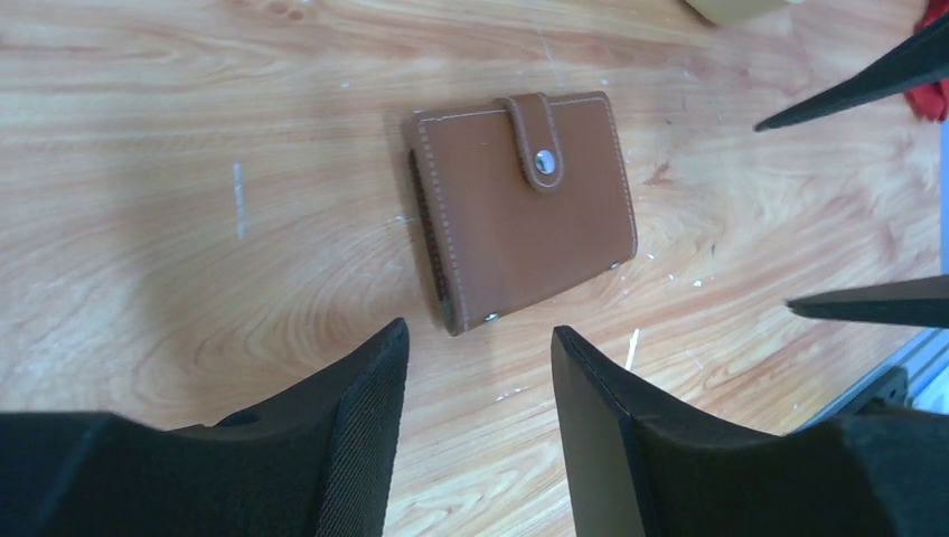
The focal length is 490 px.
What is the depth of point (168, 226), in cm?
13.8
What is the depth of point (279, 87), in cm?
15.3
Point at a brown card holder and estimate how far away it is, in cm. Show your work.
Position in the image: (522, 189)
Edges: (504, 97), (543, 299)
Apparent size = √((543 − 504)² + (299 − 97)²) = 206 px
Real size ≈ 8.1 cm
Distance = focal length × real size / apparent size = 490 × 8.1 / 206 = 19.3 cm
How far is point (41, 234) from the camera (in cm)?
12.3
